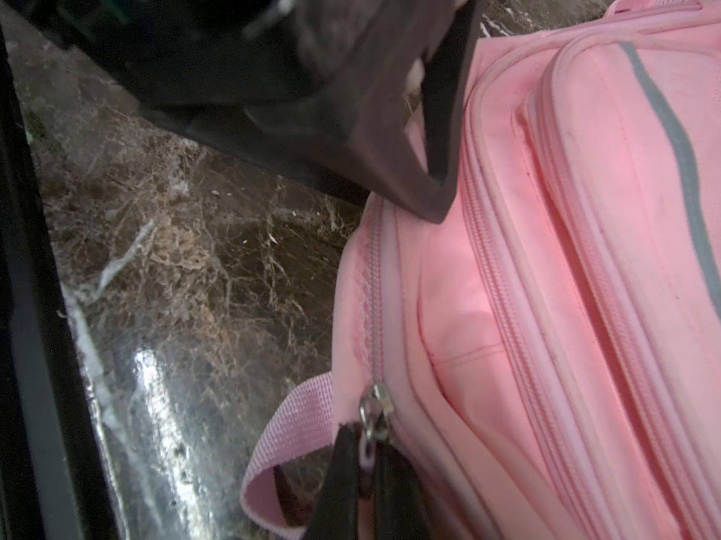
Question: Which is further into the scene, point x=259, y=334 or point x=661, y=318?
Answer: Point x=259, y=334 is further away.

Question: How far does point x=137, y=240 lie from the point of view of this shot? No need to be exact.
Answer: About 5 in from the camera.

Question: Give the depth of point x=257, y=197 relative to the camera. No need to be exact.
Answer: That's 6 in.

Question: From the camera, how far is point x=283, y=364? No need to be exact.
Answer: Its depth is about 5 in.

Question: What distance separates point x=574, y=240 from the camera? No need to be exact.
Answer: Depth: 4 in.

